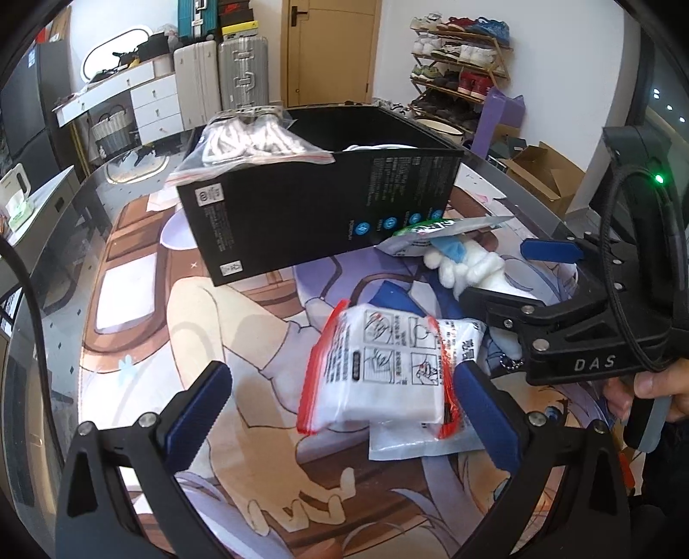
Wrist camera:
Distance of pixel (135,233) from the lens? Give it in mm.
186
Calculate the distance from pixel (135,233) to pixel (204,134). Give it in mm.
138
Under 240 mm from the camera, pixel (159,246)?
yep
